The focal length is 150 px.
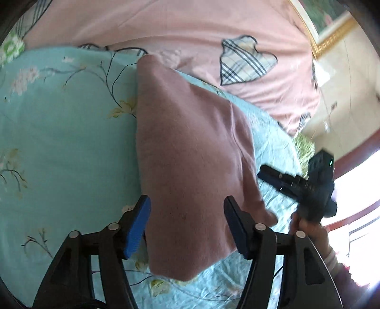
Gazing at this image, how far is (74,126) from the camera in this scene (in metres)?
0.153

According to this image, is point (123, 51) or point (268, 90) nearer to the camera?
point (123, 51)

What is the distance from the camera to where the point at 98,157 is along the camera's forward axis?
168mm

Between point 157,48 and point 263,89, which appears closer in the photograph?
point 157,48

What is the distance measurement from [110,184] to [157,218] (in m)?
0.078

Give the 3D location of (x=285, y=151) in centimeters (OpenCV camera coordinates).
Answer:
(41.0, -3.7, 51.4)

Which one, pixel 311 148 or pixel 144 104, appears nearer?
pixel 144 104

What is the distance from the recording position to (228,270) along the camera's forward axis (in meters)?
0.185

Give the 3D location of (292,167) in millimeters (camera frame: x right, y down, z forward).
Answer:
(447, 31, 508)

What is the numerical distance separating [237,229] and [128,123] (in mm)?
198

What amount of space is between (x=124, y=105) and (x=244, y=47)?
1.067 feet

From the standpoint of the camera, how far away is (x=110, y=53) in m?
0.203

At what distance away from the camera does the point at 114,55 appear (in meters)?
0.208

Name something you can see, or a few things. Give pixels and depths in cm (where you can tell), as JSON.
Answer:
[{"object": "mauve fleece garment", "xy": [190, 147]}, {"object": "turquoise flowered sheet", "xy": [66, 132], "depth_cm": 14.5}]

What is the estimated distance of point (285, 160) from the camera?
48.4cm

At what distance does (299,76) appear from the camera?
1.317 feet

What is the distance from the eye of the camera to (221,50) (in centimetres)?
27.3

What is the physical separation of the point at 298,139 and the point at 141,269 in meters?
1.404
